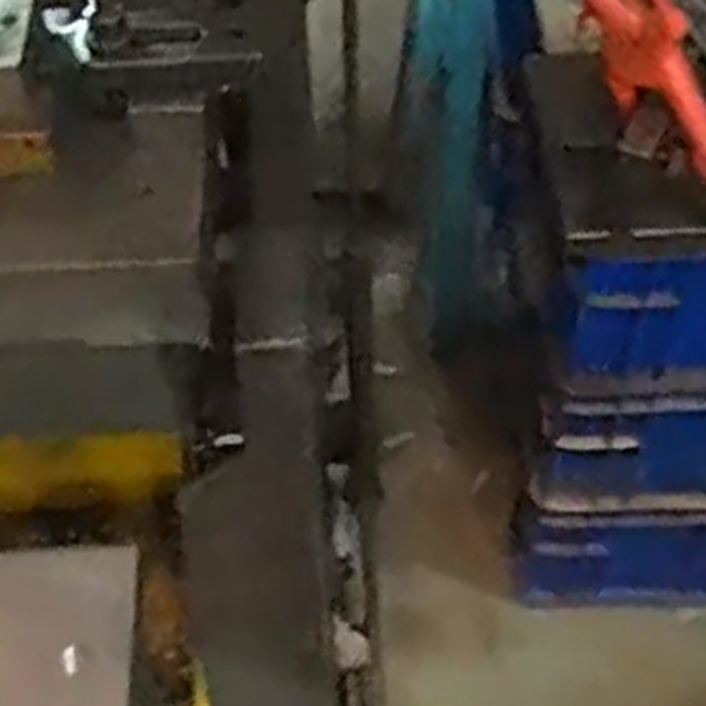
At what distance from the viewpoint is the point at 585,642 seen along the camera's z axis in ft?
3.892

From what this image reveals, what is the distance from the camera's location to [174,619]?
3.671 ft

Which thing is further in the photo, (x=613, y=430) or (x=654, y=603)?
(x=654, y=603)

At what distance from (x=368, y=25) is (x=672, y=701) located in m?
1.137

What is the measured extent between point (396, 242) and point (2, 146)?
915 mm

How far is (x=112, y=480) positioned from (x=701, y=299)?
555 millimetres

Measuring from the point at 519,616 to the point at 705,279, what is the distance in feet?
1.472

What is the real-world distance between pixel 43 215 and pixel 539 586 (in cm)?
71.9

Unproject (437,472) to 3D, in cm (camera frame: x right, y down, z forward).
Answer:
(8.8, 12.5, 131.2)

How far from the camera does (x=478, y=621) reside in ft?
3.946

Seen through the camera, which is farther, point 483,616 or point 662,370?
point 483,616

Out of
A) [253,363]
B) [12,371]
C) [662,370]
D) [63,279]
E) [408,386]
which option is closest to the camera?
[63,279]

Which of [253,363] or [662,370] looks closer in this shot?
[253,363]

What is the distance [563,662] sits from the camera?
117.7 cm

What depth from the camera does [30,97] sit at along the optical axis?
610mm

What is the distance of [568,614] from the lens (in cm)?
120.3

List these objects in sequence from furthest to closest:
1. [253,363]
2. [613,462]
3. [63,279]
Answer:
[613,462], [253,363], [63,279]

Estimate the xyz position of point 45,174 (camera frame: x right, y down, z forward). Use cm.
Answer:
(-15.8, -9.2, 63.1)

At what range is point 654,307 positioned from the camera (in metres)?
0.907

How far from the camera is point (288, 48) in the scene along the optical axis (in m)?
0.982

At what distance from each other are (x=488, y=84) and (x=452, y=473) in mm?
399

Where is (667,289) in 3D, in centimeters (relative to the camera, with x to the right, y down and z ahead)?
(22.0, -4.4, 89.6)

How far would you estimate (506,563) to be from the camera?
1232mm
